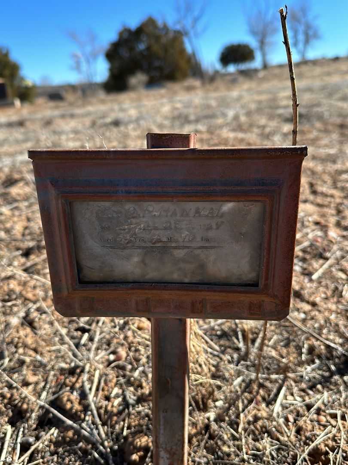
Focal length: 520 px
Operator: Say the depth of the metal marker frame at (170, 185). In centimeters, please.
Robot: ~25.1 cm.
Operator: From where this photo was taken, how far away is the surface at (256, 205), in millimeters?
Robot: ~256 mm.
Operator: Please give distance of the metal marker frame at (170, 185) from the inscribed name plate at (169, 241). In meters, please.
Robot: ~0.031 m.
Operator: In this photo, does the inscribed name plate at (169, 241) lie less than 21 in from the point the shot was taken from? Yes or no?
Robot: Yes.
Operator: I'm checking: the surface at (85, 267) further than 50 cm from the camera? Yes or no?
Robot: No.
